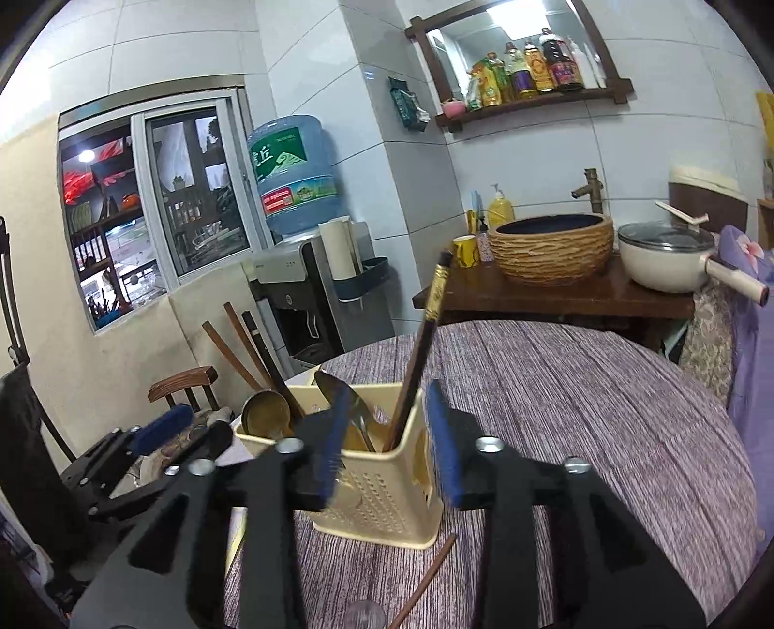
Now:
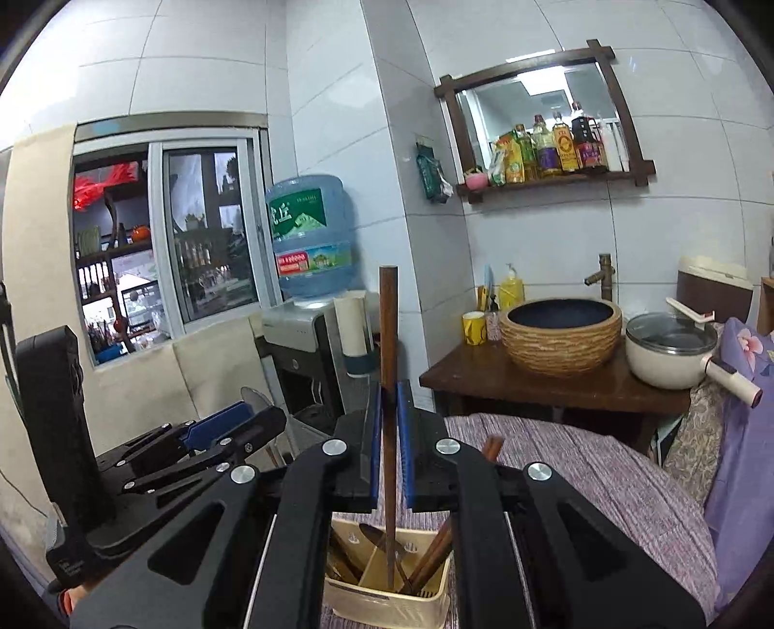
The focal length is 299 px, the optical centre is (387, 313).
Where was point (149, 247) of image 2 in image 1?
[139, 212]
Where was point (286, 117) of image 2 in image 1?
[262, 74]
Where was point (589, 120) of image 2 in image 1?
[559, 42]
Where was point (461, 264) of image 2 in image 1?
[447, 190]
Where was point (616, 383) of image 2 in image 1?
[615, 292]
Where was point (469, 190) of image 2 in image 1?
[448, 119]
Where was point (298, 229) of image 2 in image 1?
[280, 167]
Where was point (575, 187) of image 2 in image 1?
[553, 108]
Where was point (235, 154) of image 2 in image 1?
[215, 114]
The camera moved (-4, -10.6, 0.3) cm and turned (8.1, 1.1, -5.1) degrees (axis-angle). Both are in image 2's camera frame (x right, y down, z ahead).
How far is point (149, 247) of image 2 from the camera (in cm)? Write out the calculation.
In image 1: (139, 212)
Lens distortion: too large to triangulate
Estimated depth: about 80.5 cm
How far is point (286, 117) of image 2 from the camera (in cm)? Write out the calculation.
In image 1: (262, 74)
Lens distortion: too large to triangulate
Estimated depth: about 103.5 cm
